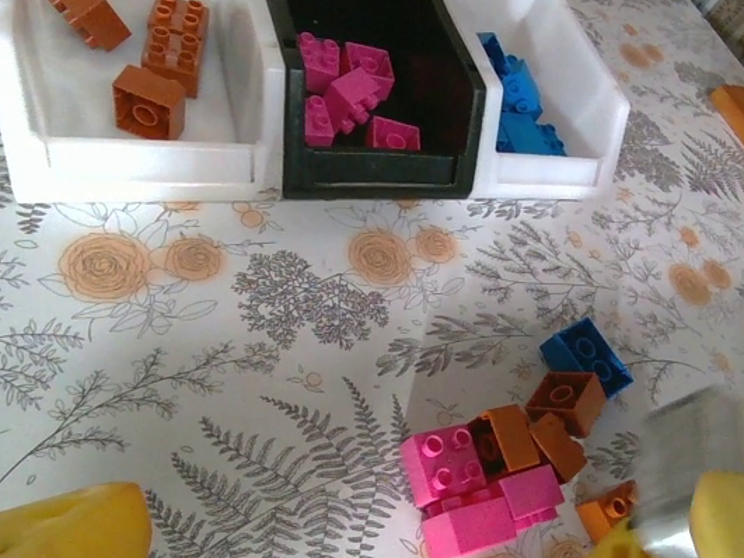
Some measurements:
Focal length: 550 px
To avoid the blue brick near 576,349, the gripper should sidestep left.
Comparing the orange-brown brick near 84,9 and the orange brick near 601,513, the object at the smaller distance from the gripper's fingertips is the orange brick.
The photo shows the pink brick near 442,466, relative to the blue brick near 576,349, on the left.
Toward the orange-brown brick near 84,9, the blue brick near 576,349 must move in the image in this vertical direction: up.
